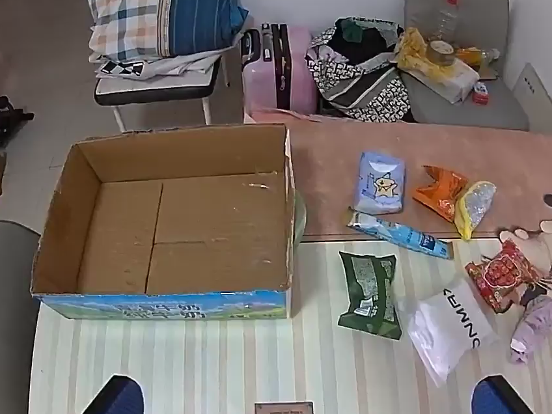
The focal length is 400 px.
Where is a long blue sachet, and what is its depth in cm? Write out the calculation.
Pixel: (399, 232)
Endpoints: (351, 218), (451, 253)
Span in the image = sqrt((451 - 351)^2 + (253 - 218)^2) = 106 px
Physical span ≈ 16.3 cm
Depth = focal length * physical span / span in the image = 400 * 16.3 / 106 = 61.5 cm
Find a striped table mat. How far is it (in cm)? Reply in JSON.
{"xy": [239, 372], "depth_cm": 51.7}
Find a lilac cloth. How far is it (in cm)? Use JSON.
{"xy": [536, 330], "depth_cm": 51.0}
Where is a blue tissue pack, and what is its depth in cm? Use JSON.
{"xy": [379, 183], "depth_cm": 61.5}
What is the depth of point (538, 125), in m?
1.11
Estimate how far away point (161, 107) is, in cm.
172.3
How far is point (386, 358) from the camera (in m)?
0.53
